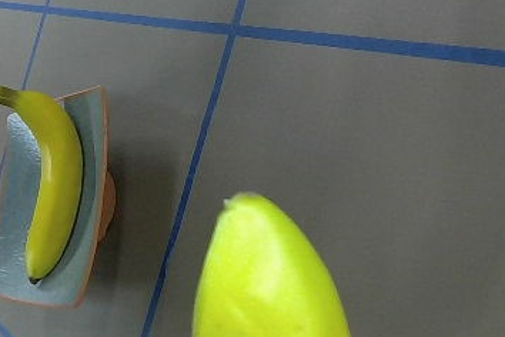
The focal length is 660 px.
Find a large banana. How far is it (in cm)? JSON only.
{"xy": [52, 129], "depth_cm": 65.4}
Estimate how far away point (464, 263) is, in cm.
39.6
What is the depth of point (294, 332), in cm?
13.1
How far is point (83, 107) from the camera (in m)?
0.67
